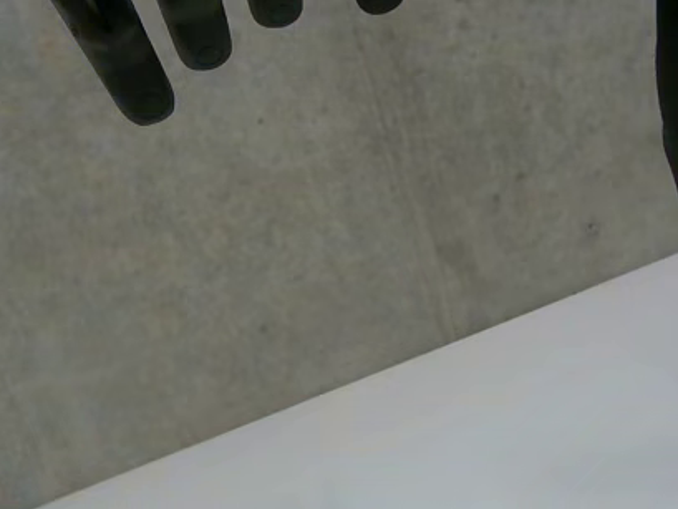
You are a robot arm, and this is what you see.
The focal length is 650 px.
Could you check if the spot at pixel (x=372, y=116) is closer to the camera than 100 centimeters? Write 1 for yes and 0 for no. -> 1
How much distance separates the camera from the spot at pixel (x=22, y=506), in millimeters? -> 734 millimeters.
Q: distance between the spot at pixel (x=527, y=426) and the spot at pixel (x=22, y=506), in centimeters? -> 55.2 centimeters.
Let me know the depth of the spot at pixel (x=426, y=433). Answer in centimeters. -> 62.2 centimeters.
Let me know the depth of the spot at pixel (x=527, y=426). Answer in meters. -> 0.570 meters.
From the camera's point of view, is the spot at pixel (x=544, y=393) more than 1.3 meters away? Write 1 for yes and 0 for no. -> 0
